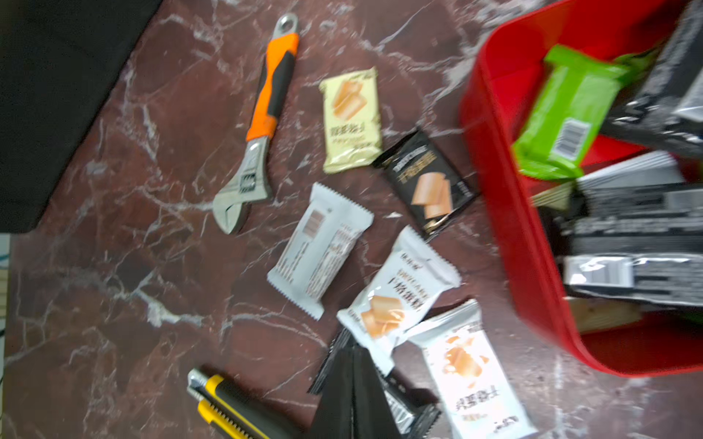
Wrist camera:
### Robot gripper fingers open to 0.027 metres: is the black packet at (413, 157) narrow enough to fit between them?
No.

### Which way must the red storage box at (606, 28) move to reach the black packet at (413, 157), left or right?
Left.

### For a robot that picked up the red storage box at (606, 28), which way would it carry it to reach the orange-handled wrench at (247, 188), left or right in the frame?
Left.

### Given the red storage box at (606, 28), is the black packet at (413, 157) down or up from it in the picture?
Down.

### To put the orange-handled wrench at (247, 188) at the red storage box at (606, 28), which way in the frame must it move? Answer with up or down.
Up.

